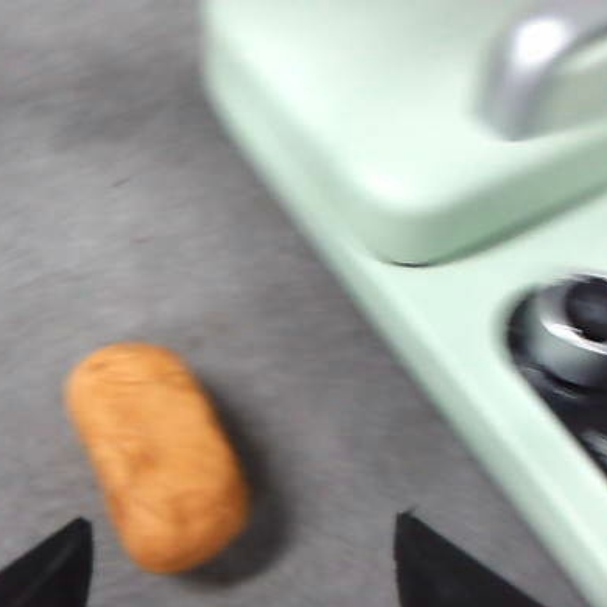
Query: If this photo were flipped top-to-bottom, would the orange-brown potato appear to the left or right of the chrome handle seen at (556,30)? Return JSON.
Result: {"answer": "left"}
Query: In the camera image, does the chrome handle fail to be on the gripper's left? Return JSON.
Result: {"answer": "yes"}
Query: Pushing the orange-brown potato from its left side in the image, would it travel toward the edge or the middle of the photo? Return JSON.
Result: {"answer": "the middle"}
